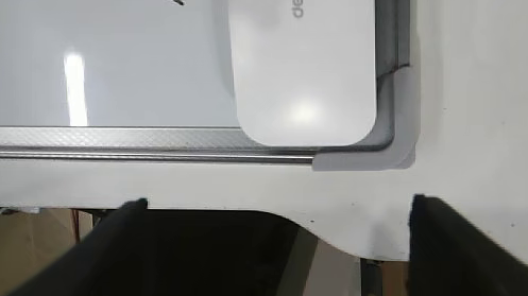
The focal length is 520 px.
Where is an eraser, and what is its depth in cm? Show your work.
Position in the image: (302, 24)
Edge pixels: (229, 17), (374, 15)
Apparent size = sqrt((374 - 229)^2 + (17 - 15)^2) = 145 px
Physical size: about 5.8 cm
Distance = focal length * physical size / apparent size = 520 * 5.8 / 145 = 20.8 cm
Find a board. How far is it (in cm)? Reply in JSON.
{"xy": [185, 68], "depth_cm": 25.3}
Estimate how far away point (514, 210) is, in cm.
24.6
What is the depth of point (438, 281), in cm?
10.1
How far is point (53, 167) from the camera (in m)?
0.282
